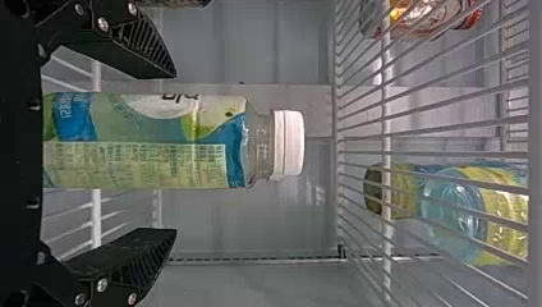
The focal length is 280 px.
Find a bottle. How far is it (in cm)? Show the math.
Position in the image: (128, 141)
Edges: (173, 94), (173, 187)
Apparent size = 187 - 94 = 93 px
Real size ≈ 5.3 cm
Depth = focal length * real size / apparent size = 280 * 5.3 / 93 = 16.0 cm
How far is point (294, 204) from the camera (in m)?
0.453
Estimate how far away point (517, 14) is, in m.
0.127
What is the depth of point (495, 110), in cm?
45.9
